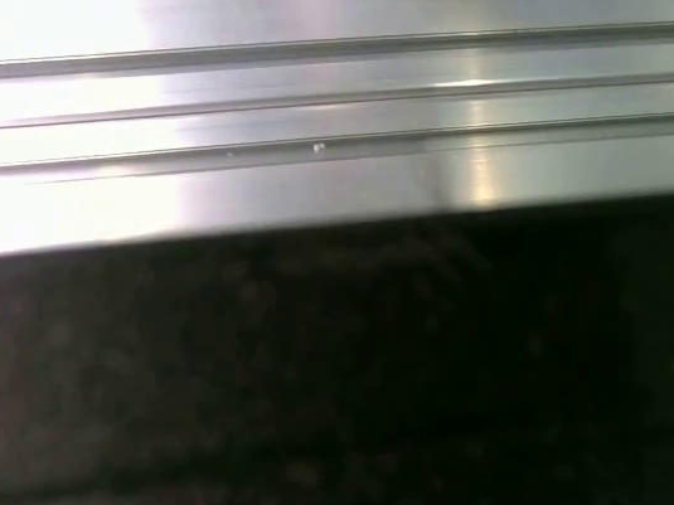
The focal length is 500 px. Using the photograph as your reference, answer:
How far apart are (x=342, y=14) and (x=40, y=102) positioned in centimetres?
12.2

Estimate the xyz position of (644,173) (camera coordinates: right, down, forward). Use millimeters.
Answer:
(129, -33, 203)

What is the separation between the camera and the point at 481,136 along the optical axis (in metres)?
0.202

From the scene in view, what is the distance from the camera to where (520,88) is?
20.3 centimetres

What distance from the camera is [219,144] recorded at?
0.641 feet

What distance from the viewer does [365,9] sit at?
0.201 metres

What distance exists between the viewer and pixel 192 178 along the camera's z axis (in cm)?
19.5

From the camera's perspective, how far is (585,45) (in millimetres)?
205

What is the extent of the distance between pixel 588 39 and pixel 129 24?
18.9 cm

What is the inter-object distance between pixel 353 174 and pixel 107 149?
95 millimetres

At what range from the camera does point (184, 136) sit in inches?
7.67

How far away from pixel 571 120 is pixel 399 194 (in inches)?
3.14

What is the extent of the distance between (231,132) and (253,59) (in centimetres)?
3.1

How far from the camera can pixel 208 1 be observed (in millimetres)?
198

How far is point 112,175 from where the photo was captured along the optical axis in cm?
19.3

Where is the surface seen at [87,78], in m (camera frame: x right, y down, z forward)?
(-0.097, -0.067, 0.195)

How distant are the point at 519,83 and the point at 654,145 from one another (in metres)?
0.064

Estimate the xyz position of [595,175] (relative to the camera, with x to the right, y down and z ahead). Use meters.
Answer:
(0.108, -0.032, 0.202)
